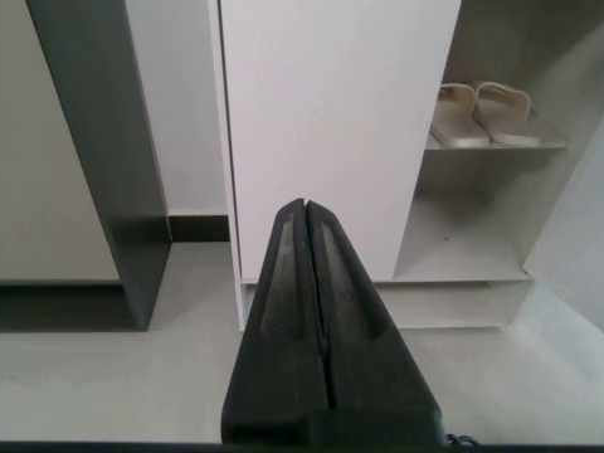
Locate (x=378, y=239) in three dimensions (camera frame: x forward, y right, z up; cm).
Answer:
(57.0, 9.8, -1.8)

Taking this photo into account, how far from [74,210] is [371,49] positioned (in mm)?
396

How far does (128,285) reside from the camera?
1.991 feet

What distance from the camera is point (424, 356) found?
68.4 cm

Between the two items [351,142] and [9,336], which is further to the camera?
[9,336]

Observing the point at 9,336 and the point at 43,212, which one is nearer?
the point at 43,212

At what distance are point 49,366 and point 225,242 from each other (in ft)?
1.25

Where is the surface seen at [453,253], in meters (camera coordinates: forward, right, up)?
(0.681, 0.234, -0.043)

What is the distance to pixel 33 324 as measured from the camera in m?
0.66

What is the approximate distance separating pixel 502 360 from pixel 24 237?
728 millimetres

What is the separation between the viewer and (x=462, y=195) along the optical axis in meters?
0.78

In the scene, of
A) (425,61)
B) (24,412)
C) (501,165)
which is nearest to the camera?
(425,61)

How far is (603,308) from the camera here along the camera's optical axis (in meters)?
0.55

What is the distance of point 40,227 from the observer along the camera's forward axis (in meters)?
0.53

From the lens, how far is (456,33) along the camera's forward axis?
658mm

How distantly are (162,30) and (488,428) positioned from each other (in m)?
0.74

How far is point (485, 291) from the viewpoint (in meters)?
0.75

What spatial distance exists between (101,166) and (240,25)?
256mm

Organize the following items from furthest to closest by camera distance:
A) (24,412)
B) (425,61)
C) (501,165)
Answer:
1. (501,165)
2. (24,412)
3. (425,61)

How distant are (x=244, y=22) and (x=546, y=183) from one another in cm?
46.4

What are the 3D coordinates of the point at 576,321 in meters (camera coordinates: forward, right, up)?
(0.731, 0.452, -0.158)

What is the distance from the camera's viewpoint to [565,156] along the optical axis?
1.866 ft

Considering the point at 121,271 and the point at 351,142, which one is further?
the point at 121,271
